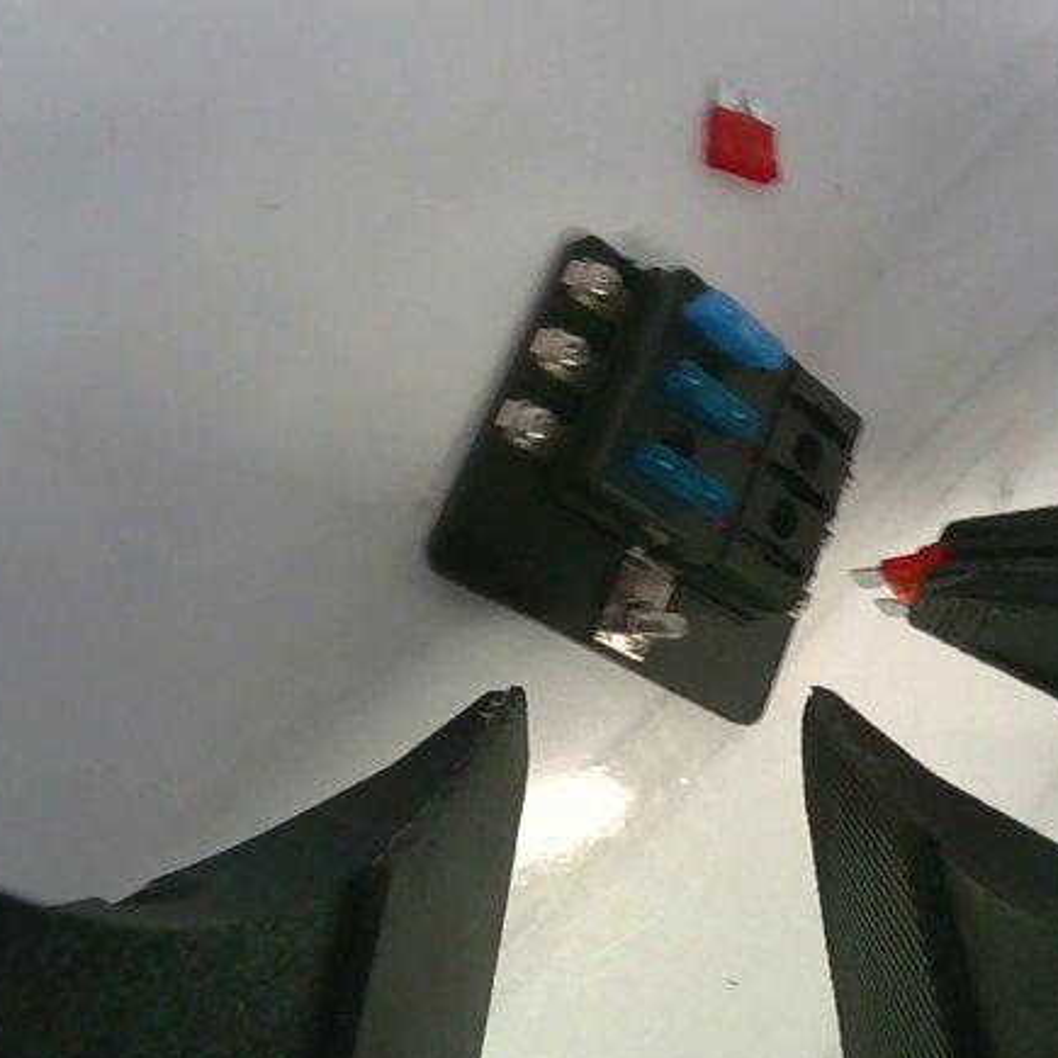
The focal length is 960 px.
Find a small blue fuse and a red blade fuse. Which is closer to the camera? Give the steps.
Small blue fuse: pixel (716, 314), depth ≈ 17.3 cm
Red blade fuse: pixel (743, 139), depth ≈ 20.2 cm
Depths: 17.3 < 20.2
Closer: small blue fuse
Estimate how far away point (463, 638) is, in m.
0.173
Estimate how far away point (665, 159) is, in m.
0.195
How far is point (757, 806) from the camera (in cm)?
21.8
